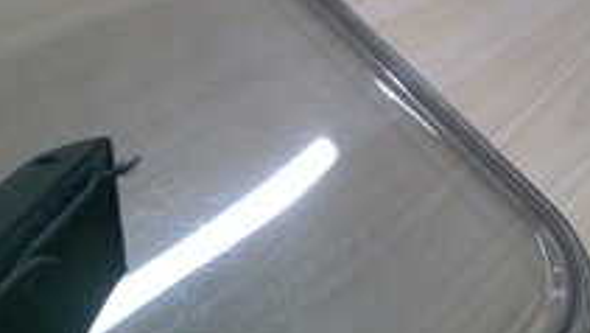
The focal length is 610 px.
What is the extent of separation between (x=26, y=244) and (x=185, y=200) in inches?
3.37

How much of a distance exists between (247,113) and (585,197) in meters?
0.110

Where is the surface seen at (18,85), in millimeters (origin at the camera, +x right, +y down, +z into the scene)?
(-72, -21, 160)

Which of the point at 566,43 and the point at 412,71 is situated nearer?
the point at 412,71

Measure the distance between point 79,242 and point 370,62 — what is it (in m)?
0.134

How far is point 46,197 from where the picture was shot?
7.6 cm

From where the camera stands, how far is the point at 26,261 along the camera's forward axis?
0.070m

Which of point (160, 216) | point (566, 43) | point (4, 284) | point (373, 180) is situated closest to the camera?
point (4, 284)

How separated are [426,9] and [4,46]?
141 millimetres

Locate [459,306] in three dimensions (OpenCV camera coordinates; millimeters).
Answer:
(43, 36, 159)

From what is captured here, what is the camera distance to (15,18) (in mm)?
171

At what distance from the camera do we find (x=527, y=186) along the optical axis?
0.594ft

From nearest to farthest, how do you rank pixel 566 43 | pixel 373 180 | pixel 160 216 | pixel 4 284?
pixel 4 284 < pixel 160 216 < pixel 373 180 < pixel 566 43

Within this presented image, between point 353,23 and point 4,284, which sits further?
point 353,23

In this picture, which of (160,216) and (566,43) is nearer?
(160,216)

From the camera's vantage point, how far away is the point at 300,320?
0.147 meters

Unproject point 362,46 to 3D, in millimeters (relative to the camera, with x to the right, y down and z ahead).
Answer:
(23, -40, 200)

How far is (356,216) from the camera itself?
166mm

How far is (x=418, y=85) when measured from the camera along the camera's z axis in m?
0.193

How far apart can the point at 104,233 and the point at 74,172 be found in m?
0.012

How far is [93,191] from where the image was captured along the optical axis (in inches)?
3.39

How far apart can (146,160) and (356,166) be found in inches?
2.29

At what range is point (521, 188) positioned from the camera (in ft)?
0.593
